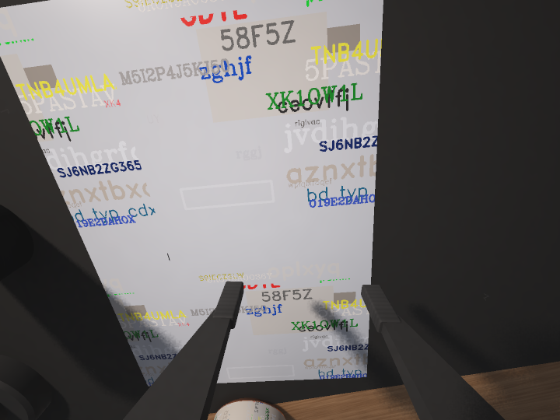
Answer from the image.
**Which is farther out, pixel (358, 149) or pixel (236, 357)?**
pixel (236, 357)

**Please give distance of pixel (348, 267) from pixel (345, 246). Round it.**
~2 cm

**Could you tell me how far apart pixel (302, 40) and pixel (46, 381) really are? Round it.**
~37 cm

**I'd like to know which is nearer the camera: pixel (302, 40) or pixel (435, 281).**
pixel (302, 40)

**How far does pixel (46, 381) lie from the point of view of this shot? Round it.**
~23 cm

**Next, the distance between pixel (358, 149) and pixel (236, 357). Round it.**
~20 cm

